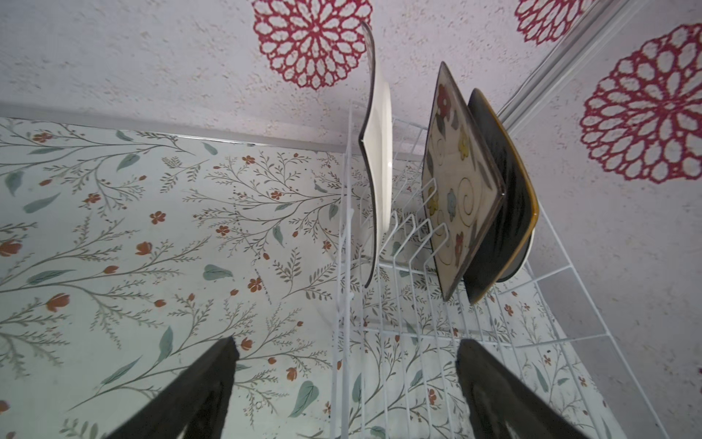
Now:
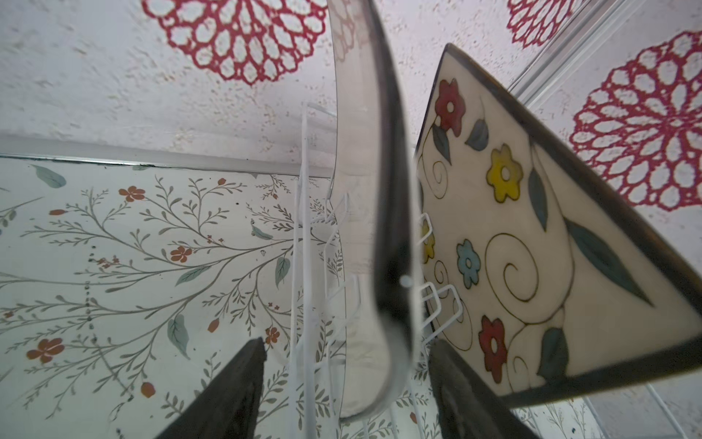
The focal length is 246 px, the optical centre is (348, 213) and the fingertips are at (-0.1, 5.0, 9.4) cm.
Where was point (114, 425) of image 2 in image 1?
[253, 267]
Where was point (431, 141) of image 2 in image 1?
[436, 125]
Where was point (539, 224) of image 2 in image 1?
[473, 167]
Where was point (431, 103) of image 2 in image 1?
[435, 99]
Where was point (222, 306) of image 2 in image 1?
[299, 225]
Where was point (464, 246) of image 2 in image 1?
[450, 193]
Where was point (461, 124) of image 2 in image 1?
[449, 113]
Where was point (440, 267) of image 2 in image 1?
[440, 214]
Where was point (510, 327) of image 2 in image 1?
[465, 233]
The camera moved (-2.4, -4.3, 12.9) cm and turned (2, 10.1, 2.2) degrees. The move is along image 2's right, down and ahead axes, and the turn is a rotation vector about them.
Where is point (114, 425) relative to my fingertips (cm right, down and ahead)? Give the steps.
Same point in image 1: (253, 267)
Lens distortion: small
Without the rotation = (253, 267) rotated by (-2, -10.1, -2.2) degrees = (200, 286)
Disparity in y = 286 - 425 = -139 px
Pixels from centre = 286 - 213 = 73 px
Depth = (focal length · move down - pixels from centre · move ahead) / disparity = (246 · (-4.3) - 73 · 12.9) / (-139) = (-1057.8 - 941.7) / (-139) = -1999.5 / (-139) = 14.4 cm
Right of the camera ≈ -13.8 cm
Down from the camera ≈ 11.6 cm
From the fingertips = (right, down, depth) - fingertips = (-13.8, 11.6, 14.4) - (-0.1, 5.0, 9.4) = (-13.7, 6.6, 5.0) cm
If I closed now, would that point be between the fingertips? no
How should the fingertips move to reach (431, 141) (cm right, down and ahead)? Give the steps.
Same point in image 1: (436, 125)
Lens distortion: small
Without the rotation = (436, 125) rotated by (-2, -10.1, -2.2) degrees = (386, 136)
Disparity in x = 386 - 431 = -45 px
Pixels from centre = 386 - 348 = 38 px
Depth = (focal length · move right - pixels from centre · move ahead) / disparity = (246 · (-2.4) - 38 · 12.9) / (-45) = (-590.4 - 490.2) / (-45) = -1080.6 / (-45) = 24.0 cm
Right of the camera ≈ 8.1 cm
Down from the camera ≈ -6.6 cm
From the fingertips = (right, down, depth) - fingertips = (8.1, -6.6, 24.0) - (-0.1, 5.0, 9.4) = (8.2, -11.6, 14.6) cm
If I closed now, would that point be between the fingertips? no
